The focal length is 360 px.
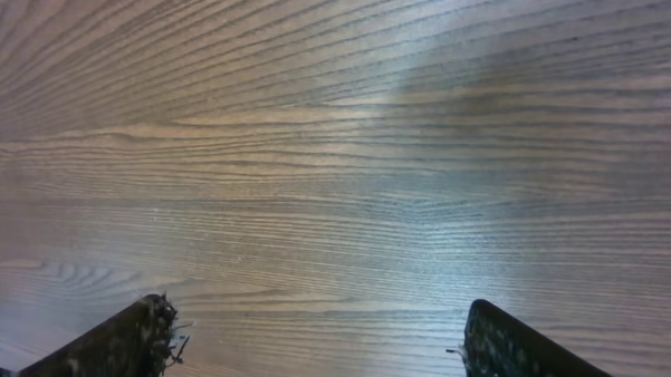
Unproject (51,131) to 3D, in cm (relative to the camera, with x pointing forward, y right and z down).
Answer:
(35.6, -28.9, -5.9)

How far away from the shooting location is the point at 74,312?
487 mm

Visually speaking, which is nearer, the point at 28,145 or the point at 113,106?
the point at 113,106

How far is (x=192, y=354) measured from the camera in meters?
0.422

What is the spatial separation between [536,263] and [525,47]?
0.137m

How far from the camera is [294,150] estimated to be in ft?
0.884

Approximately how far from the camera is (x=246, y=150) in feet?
0.932

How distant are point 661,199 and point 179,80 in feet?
1.068

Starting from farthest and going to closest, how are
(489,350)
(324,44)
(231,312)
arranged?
(231,312) > (324,44) > (489,350)

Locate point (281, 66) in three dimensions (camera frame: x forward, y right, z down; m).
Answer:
(0.247, -0.037, -0.084)

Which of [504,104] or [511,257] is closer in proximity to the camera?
[504,104]

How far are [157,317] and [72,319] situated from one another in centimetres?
54.2

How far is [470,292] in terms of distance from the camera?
26.6 centimetres

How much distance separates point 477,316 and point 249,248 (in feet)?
0.846

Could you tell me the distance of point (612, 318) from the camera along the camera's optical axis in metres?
0.239

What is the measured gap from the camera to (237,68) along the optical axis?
25.9 cm

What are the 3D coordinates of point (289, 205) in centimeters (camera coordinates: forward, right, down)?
(29.1, -3.7, 1.4)

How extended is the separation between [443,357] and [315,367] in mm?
129

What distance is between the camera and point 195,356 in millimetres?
423

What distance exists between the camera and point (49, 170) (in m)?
0.382

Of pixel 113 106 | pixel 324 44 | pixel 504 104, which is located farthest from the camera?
pixel 113 106

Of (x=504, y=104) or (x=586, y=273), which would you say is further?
(x=586, y=273)
